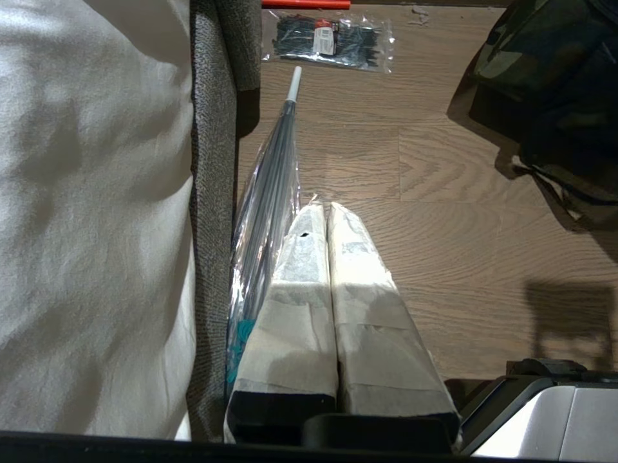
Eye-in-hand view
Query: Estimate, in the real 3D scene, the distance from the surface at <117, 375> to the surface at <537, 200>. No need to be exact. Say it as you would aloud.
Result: Sixty-nine centimetres.
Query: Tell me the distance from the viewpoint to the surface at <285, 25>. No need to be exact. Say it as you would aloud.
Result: Seventy-four centimetres.
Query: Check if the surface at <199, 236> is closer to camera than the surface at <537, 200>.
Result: Yes.
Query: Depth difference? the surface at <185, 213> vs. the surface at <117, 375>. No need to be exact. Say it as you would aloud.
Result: Ten centimetres.
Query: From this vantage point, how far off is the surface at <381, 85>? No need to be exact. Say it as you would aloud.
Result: Seventy-three centimetres.
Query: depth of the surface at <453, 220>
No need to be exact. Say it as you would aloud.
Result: Sixty-eight centimetres.
